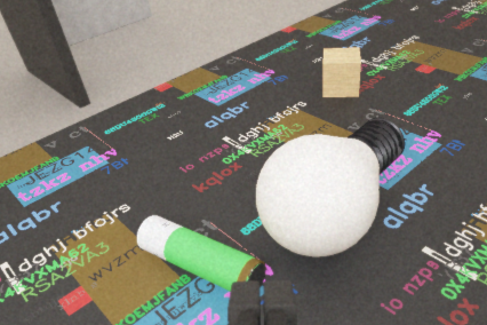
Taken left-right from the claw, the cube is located 6 cm to the right.
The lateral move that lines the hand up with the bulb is 3 cm to the right.
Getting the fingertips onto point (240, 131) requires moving 1 cm to the left, 5 cm up and 18 cm forward.
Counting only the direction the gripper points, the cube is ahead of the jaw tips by 20 cm.
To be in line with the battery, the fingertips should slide 3 cm to the left.
